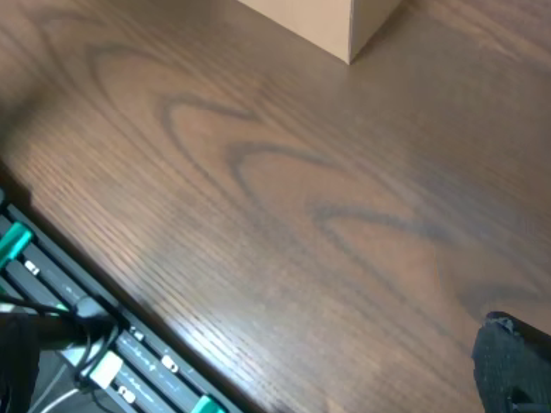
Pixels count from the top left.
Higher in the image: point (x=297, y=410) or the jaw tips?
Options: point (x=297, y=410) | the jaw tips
the jaw tips

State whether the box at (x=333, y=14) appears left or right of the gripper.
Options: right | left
right

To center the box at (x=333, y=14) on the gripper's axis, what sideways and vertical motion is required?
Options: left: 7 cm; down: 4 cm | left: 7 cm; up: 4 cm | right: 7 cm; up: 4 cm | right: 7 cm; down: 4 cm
right: 7 cm; up: 4 cm

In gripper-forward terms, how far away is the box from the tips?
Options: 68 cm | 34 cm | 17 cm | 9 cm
34 cm

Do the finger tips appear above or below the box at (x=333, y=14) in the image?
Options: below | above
below

